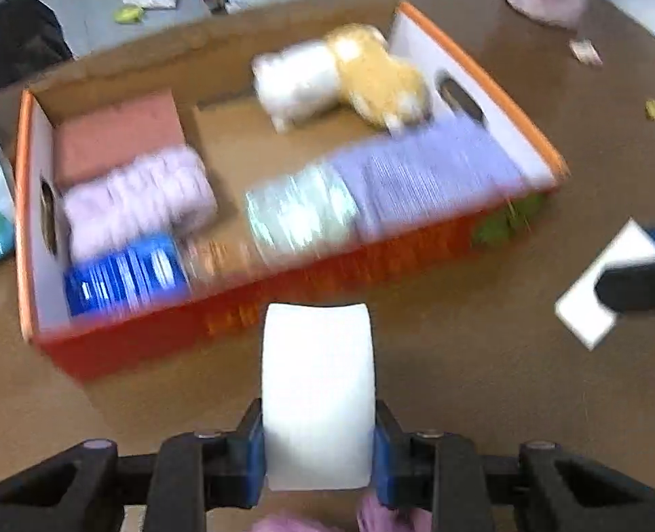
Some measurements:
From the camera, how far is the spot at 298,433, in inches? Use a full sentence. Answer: The estimated depth of the spot at 298,433 from the camera is 4.3 inches.
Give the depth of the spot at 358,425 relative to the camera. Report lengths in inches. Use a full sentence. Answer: Along the camera's viewing axis, the spot at 358,425 is 4.4 inches out.
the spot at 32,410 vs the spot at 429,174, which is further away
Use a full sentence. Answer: Of the spot at 32,410 and the spot at 429,174, the one with the larger depth is the spot at 429,174.
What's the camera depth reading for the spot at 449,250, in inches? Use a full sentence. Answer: The distance between the lens and the spot at 449,250 is 12.2 inches.
